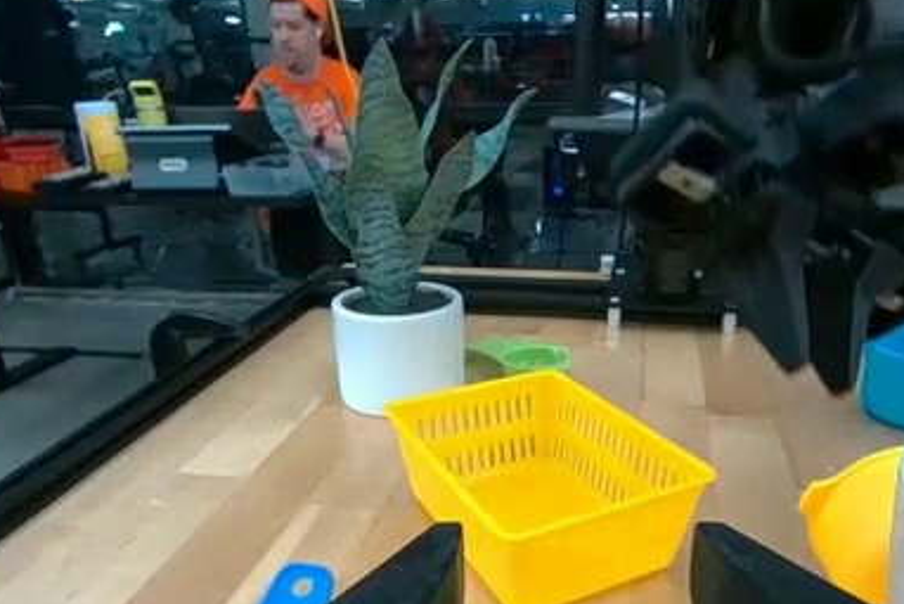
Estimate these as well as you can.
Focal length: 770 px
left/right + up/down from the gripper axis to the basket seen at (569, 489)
2.7cm right, 13.7cm down.
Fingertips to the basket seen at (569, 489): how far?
34.2cm.
